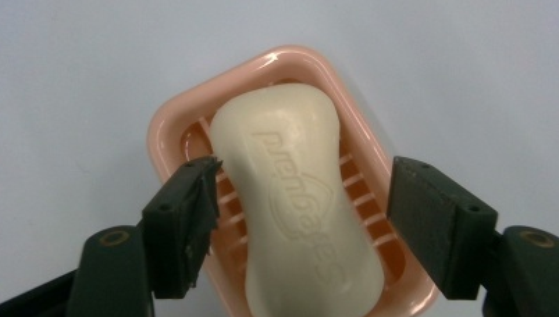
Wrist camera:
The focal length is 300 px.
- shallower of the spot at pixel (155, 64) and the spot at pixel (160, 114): the spot at pixel (160, 114)
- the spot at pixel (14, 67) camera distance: 154 mm
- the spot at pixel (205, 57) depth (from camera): 158 mm
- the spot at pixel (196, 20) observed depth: 161 mm
